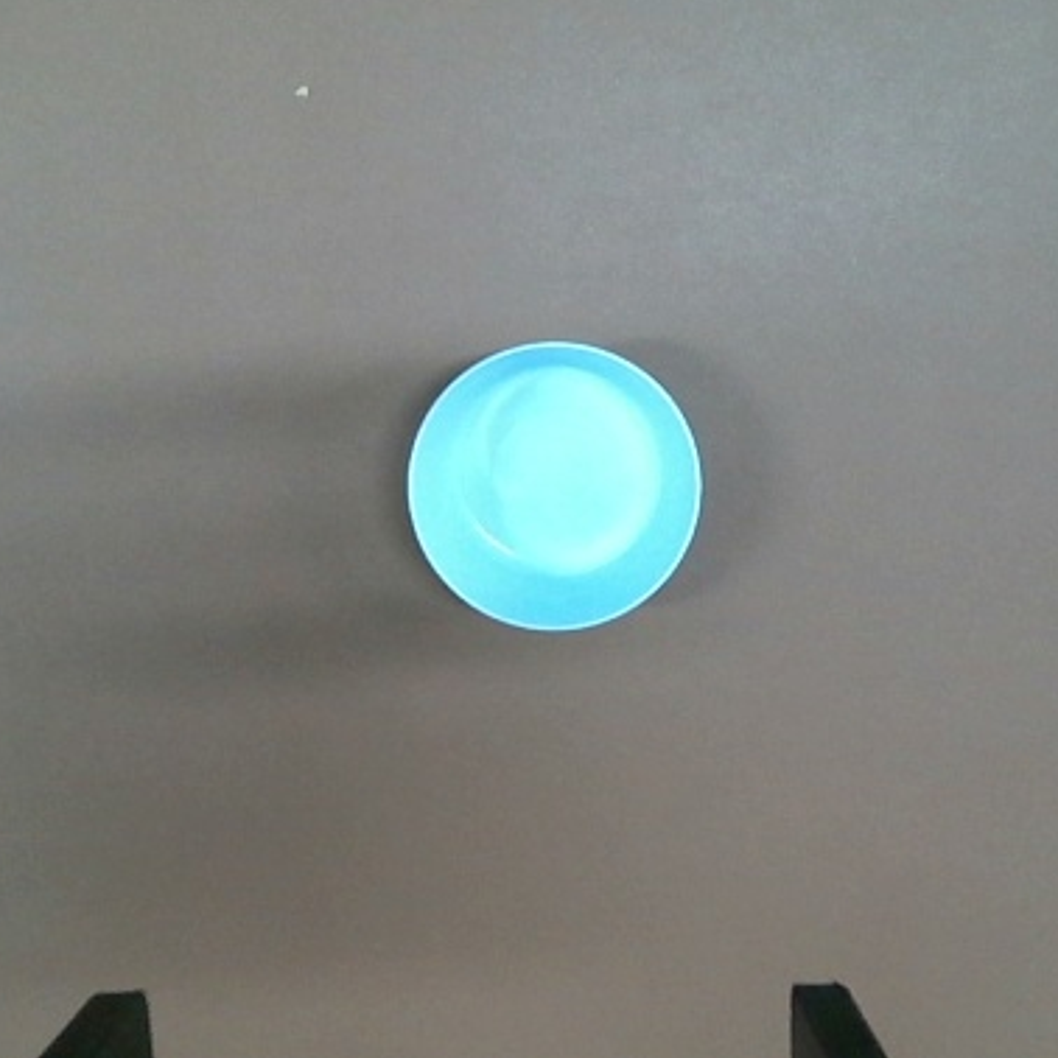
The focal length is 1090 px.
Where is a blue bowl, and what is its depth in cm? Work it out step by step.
Position in the image: (558, 485)
Endpoints: (407, 487), (701, 487)
Span in the image = 701 − 407 = 294 px
Physical span ≈ 12.5 cm
Depth = focal length × physical span / span in the image = 1090 × 12.5 / 294 = 46.3 cm
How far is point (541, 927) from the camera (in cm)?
55.7
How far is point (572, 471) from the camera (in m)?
0.484
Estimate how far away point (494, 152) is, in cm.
44.7
